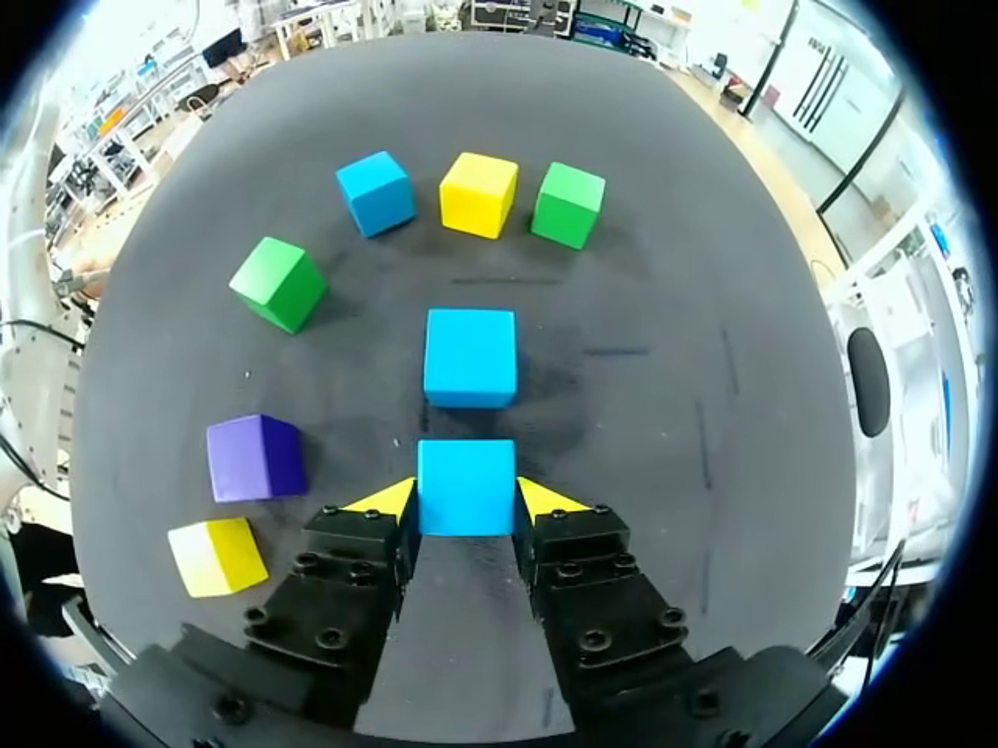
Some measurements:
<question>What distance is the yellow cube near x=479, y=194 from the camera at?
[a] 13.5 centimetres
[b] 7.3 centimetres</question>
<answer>a</answer>
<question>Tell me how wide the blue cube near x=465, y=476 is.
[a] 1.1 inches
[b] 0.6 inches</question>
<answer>a</answer>
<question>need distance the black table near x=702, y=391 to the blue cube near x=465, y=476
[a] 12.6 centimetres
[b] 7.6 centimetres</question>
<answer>a</answer>
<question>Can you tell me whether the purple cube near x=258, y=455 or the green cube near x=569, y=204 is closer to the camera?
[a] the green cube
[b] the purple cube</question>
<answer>b</answer>
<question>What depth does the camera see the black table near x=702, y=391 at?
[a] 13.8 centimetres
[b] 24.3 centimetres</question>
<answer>a</answer>
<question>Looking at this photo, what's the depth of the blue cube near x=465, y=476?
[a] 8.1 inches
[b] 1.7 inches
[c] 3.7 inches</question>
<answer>c</answer>
